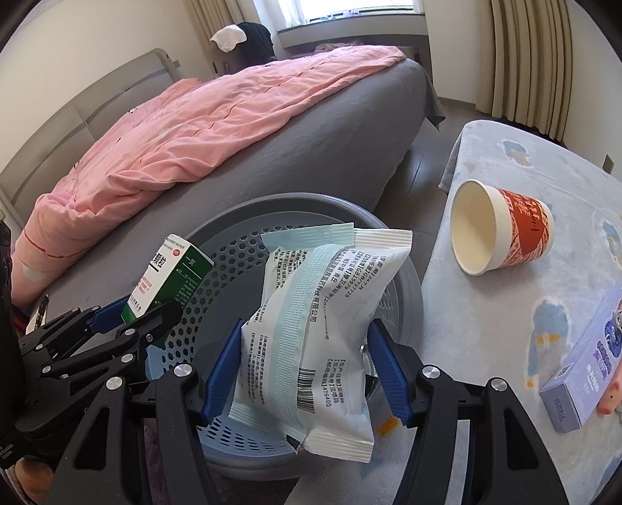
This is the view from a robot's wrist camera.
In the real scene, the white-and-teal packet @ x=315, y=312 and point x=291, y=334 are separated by 1.3 centimeters, point to point.
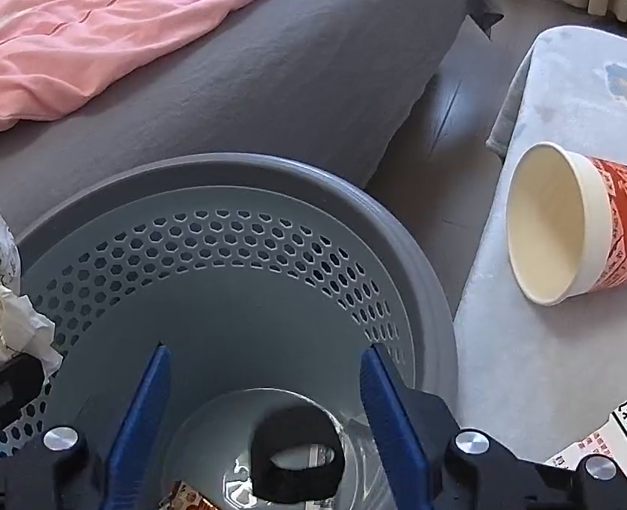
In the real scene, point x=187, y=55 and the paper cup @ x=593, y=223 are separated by 33.9 centimeters, point to point.
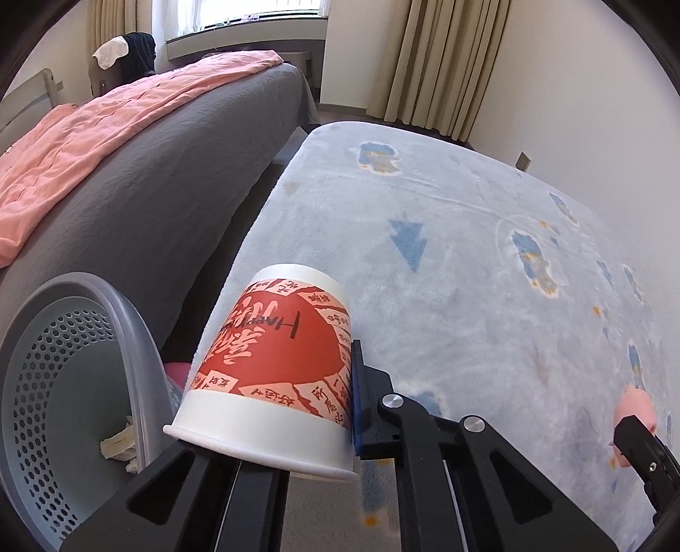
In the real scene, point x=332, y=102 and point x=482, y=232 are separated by 182.3 centimeters, point to point.
